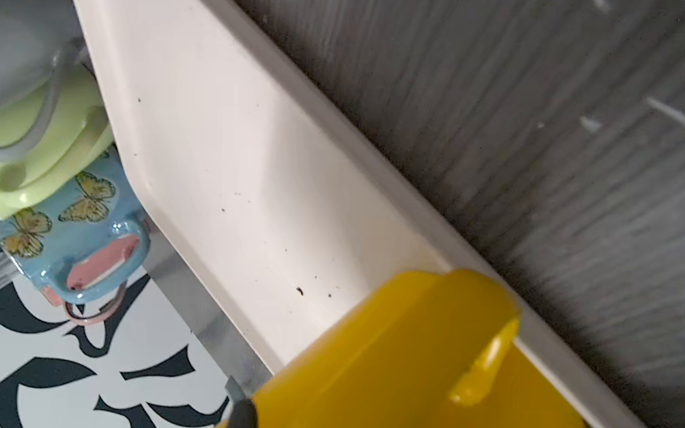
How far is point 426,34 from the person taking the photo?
0.330 feet

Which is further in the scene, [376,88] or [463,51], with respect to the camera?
[376,88]

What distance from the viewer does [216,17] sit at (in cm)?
12.9

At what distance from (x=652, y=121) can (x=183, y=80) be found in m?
0.186

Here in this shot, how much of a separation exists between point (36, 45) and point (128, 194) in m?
0.168

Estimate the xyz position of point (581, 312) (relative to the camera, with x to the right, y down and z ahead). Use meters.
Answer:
(0.057, 0.022, 0.114)

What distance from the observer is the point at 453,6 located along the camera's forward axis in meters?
0.092

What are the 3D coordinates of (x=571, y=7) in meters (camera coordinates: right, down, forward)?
(0.038, -0.033, 0.077)

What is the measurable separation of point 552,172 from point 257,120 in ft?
0.367

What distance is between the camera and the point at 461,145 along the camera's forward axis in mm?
111

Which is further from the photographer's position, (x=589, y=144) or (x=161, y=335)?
(x=161, y=335)

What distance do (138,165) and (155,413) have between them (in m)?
0.525

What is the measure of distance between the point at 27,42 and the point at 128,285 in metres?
0.623

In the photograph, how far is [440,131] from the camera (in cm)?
11.3

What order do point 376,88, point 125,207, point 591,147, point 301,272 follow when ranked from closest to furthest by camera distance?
point 591,147
point 376,88
point 301,272
point 125,207

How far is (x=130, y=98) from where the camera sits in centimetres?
28.1

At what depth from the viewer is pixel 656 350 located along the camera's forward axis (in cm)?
10.4

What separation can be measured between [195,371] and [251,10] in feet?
2.419

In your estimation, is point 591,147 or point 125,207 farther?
point 125,207

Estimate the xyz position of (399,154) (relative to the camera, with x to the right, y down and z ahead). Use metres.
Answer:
(0.016, -0.016, 0.128)

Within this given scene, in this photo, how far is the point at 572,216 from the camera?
0.101m

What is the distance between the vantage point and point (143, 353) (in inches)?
30.03

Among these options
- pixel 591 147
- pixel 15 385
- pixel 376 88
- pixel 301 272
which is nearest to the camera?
pixel 591 147
